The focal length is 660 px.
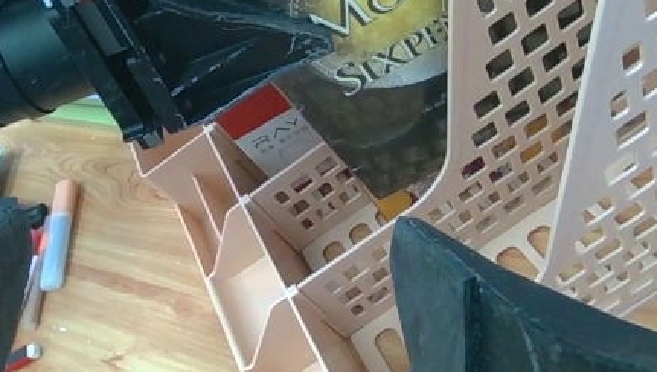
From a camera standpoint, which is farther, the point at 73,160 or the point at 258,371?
the point at 73,160

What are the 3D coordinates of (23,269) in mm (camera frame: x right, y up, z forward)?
(-67, -19, 138)

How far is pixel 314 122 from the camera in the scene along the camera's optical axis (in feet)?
1.151

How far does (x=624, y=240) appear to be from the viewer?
0.335 m

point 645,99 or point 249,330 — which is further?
point 249,330

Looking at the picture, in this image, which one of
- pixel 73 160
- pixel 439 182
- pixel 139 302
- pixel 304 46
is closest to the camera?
pixel 304 46

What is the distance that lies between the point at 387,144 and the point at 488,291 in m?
0.280

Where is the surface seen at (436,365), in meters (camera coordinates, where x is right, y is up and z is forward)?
(0.018, -0.031, 0.119)

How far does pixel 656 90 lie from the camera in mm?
259

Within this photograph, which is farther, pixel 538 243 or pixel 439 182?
pixel 538 243

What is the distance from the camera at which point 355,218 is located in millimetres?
499

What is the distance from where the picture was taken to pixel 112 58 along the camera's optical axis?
262 mm

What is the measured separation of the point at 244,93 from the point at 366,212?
216 millimetres

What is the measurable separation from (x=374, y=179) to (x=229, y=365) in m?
0.191

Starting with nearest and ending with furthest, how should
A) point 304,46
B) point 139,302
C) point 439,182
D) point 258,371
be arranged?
point 304,46, point 439,182, point 258,371, point 139,302

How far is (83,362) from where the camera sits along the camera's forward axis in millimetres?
542

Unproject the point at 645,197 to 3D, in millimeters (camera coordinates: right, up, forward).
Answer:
(140, -4, 315)

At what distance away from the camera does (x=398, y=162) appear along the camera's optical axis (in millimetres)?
390

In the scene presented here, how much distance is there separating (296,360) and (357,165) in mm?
145

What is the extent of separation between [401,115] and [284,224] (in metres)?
0.149

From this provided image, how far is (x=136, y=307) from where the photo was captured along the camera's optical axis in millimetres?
550

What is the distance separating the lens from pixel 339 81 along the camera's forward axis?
330mm

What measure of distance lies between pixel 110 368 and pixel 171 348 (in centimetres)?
6.1
